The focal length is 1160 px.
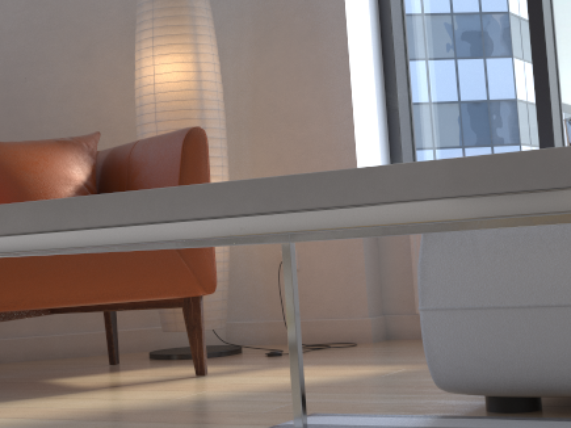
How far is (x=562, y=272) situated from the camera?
2.41 m

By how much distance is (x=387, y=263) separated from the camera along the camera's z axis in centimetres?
474

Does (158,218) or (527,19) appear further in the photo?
(527,19)

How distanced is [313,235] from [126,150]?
1934 mm

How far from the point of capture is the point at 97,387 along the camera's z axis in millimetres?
3515

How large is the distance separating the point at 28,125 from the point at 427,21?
1.74 metres

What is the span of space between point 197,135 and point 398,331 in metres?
1.43

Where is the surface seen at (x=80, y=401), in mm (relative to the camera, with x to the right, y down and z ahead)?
(-566, 518, 3200)

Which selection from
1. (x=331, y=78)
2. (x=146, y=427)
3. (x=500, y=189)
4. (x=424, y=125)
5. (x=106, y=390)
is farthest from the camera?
(x=424, y=125)

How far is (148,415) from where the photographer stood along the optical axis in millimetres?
2832

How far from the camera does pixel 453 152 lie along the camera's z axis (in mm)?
4941

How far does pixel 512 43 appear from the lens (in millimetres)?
4826

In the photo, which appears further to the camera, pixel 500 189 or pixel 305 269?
pixel 305 269

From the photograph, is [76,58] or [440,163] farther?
[76,58]

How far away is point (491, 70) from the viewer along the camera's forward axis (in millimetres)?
4866

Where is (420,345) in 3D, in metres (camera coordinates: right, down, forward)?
(0.49, 0.48, 4.36)

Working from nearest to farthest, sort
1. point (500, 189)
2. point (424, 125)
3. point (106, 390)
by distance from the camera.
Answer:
point (500, 189)
point (106, 390)
point (424, 125)

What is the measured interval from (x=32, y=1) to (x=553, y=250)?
296 centimetres

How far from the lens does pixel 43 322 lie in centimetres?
469

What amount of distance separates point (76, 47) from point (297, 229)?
3.90m

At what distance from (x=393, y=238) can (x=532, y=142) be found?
682 mm

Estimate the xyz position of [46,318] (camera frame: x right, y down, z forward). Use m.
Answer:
(-0.97, 0.43, 4.69)

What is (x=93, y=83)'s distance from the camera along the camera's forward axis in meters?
4.79
